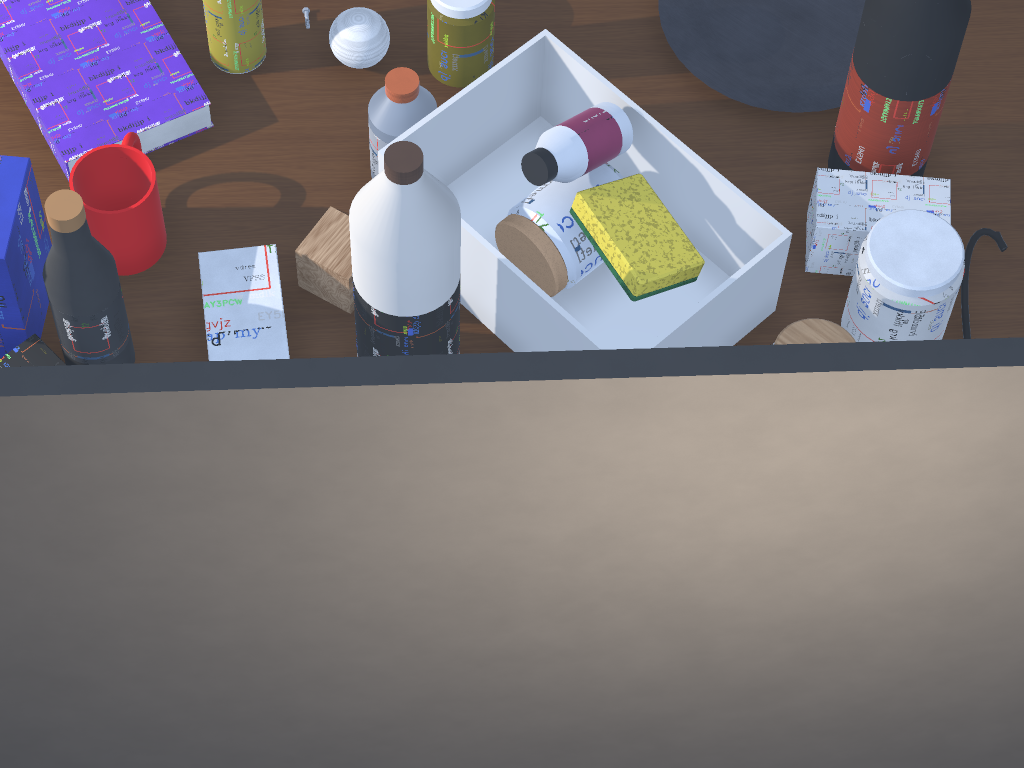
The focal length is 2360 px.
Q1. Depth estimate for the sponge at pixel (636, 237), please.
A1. 1.99m.

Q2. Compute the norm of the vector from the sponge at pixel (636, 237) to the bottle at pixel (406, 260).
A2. 0.25m.

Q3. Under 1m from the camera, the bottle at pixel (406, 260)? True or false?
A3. False.

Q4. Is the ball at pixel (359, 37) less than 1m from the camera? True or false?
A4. False.

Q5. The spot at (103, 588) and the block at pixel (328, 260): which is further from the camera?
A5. The block at pixel (328, 260).

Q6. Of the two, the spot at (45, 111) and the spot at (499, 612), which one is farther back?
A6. The spot at (45, 111).

